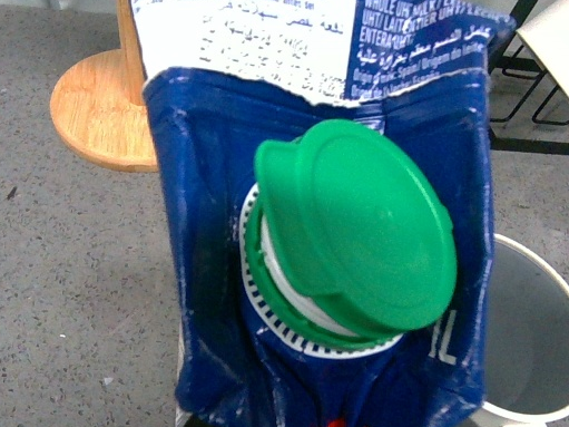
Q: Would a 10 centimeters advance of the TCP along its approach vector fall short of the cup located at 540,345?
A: no
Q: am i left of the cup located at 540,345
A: yes
